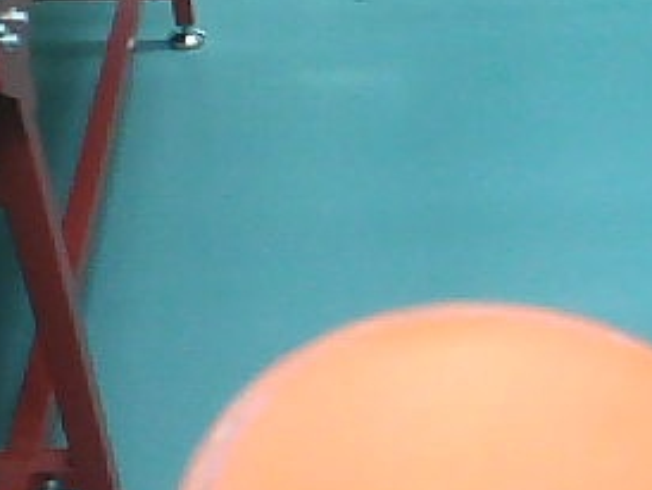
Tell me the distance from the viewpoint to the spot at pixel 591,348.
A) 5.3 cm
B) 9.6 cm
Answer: B
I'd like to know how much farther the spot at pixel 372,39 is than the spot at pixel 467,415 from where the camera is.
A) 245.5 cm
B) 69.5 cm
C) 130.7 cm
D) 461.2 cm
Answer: A
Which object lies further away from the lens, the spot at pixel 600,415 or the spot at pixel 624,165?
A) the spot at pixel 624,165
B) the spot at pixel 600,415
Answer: A
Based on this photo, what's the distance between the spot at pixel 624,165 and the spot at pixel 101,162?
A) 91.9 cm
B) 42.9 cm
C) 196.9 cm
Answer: A
